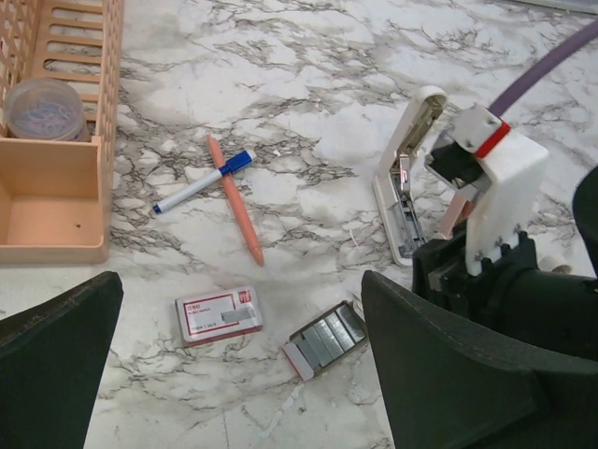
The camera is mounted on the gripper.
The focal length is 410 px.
1. Which would be closer to the fingertips, the red-and-white box at (x=219, y=315) or the blue-capped pen at (x=240, y=161)?
red-and-white box
2. how much left or right till im lined up with the orange pen at (x=232, y=192)
Answer in cm. No need to be exact. Number only. Count left as positive.
2
3. Along the approach vector, what's the offset from the TCP to the orange pen at (x=232, y=192) (cm)? No need to be exact. Number only.
20
